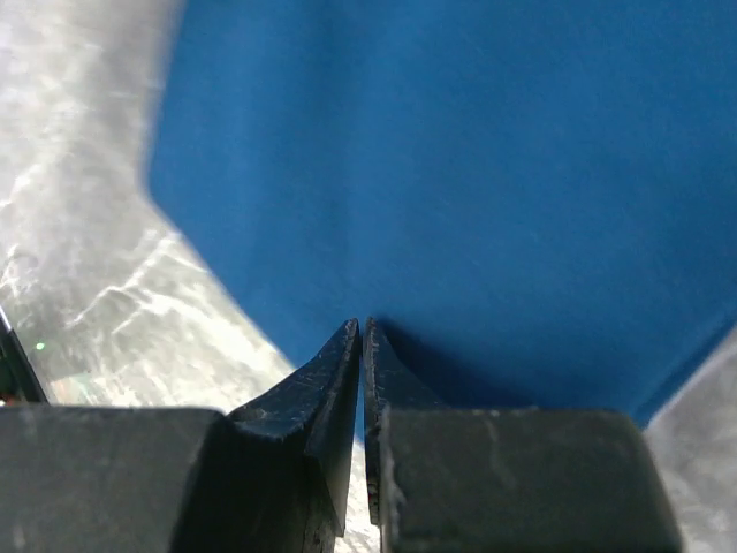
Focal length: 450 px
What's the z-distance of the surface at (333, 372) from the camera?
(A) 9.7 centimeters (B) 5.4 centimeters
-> (A) 9.7 centimeters
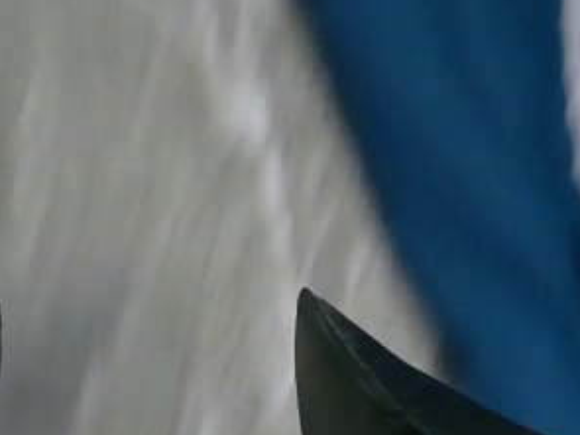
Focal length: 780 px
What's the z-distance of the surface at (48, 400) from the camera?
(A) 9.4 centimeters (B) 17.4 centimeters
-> (B) 17.4 centimeters
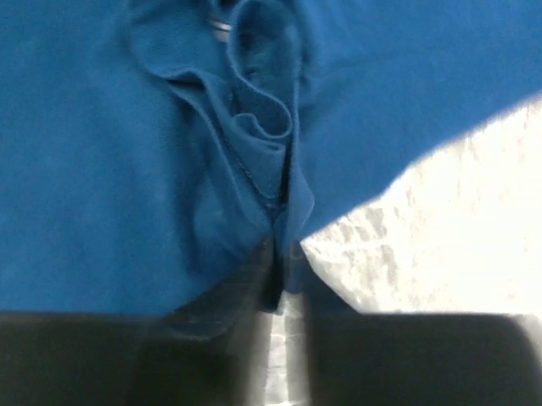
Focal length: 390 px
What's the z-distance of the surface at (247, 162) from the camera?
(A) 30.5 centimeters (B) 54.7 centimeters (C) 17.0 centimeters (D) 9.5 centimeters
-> (C) 17.0 centimeters
